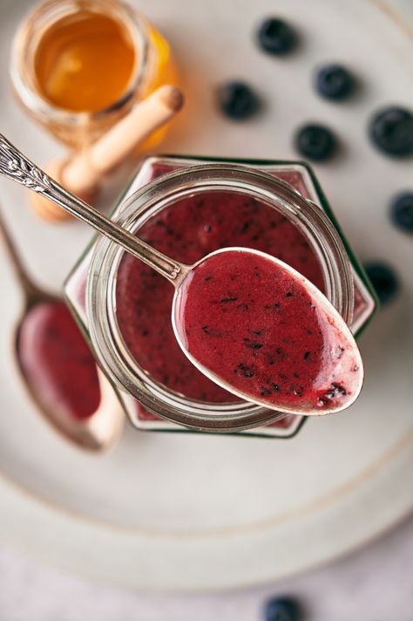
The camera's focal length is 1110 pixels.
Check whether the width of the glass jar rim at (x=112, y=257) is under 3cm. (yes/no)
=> no
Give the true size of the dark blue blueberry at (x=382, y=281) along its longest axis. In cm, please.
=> about 1.4cm
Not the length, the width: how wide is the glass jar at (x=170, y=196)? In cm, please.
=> about 8.2cm
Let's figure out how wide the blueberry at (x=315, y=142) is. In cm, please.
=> about 1.5cm
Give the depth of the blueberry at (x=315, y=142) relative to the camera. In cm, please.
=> about 37.9cm
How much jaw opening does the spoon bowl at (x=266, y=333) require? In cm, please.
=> about 3.7cm
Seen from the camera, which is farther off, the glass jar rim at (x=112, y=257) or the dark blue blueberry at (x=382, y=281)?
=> the dark blue blueberry
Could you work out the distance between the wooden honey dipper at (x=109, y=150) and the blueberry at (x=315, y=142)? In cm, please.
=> about 7.3cm
